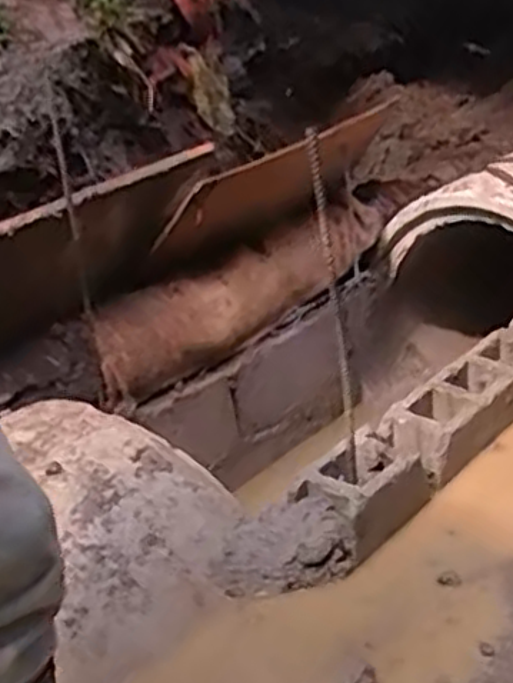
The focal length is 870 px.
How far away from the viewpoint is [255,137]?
8.076ft

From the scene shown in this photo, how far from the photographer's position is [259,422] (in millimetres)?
2133

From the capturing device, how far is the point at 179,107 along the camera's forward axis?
7.755 ft

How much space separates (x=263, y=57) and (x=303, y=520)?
1.85m

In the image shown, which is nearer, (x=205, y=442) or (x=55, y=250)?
(x=55, y=250)

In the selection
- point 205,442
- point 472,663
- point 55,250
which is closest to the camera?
point 472,663

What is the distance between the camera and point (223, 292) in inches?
77.07

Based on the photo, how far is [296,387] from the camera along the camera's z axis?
217.9 cm

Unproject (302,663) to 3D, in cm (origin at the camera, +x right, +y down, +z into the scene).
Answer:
(5.2, 38.9, 101.1)

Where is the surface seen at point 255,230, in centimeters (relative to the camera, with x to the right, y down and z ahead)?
(0.4, -25.2, 212.3)

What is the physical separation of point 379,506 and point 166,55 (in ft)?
4.90

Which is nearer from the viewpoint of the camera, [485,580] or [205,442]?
[485,580]

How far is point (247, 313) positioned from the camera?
2016 mm

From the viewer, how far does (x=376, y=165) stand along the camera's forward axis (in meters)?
2.69

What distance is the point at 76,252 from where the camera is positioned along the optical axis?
1583 millimetres

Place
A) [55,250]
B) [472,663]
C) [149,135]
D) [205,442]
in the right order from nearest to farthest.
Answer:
[472,663]
[55,250]
[205,442]
[149,135]

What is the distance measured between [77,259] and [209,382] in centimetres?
49.6

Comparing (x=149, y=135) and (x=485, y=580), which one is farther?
(x=149, y=135)

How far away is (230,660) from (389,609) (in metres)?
0.21

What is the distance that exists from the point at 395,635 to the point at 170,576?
0.30m

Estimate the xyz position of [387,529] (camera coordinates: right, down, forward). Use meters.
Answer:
(0.190, 0.275, 1.235)

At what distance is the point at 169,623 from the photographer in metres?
1.07

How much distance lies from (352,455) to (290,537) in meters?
0.15
